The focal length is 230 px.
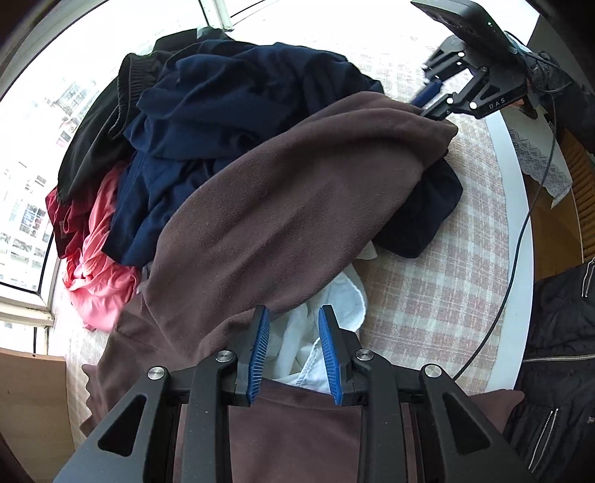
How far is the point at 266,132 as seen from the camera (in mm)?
173

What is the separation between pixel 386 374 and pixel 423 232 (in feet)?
0.546

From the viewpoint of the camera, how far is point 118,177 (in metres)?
0.212

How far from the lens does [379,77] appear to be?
281 mm

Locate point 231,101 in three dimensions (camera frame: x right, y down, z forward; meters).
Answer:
(-0.053, -0.122, 0.153)

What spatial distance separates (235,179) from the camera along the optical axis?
0.140 m

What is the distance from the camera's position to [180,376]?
0.063 meters

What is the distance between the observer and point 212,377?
61 mm

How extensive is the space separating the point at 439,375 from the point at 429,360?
17.8 cm

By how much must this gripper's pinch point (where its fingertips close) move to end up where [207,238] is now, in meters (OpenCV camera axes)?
(-0.060, -0.043, 0.017)

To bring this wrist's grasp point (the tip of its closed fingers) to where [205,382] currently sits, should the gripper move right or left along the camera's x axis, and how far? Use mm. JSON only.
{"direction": "left", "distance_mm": 28}

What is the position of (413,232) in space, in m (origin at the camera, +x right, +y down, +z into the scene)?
(0.108, -0.016, 0.189)

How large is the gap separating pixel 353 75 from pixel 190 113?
0.481 ft

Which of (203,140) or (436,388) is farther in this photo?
(203,140)

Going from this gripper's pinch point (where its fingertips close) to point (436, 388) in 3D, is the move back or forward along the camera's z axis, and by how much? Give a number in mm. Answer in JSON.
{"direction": "back", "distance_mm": 79}

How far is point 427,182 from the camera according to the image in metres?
0.188

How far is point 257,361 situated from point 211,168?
0.545 ft

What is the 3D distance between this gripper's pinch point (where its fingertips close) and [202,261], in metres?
0.071

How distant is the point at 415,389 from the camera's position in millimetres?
57

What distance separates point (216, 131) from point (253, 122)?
0.032m

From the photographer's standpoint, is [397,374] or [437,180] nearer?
[397,374]

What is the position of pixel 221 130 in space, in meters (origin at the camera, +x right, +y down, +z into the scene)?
(-0.063, -0.103, 0.169)

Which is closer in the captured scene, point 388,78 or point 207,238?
point 207,238

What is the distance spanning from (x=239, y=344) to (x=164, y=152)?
0.186 metres

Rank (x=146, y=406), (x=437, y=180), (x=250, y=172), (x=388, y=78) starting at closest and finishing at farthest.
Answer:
1. (x=146, y=406)
2. (x=250, y=172)
3. (x=437, y=180)
4. (x=388, y=78)

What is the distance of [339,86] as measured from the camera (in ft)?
0.513

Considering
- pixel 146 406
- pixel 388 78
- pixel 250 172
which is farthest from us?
pixel 388 78
